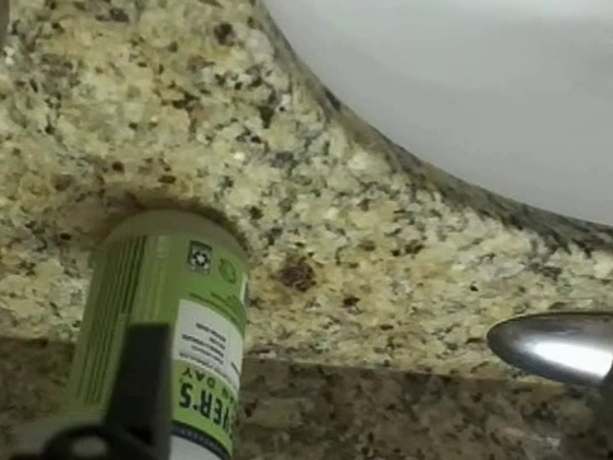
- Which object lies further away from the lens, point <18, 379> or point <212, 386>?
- That's point <18, 379>.
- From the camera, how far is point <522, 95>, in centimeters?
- Point <522, 95> sits about 36 centimeters away.
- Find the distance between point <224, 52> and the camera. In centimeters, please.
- About 32 centimeters from the camera.
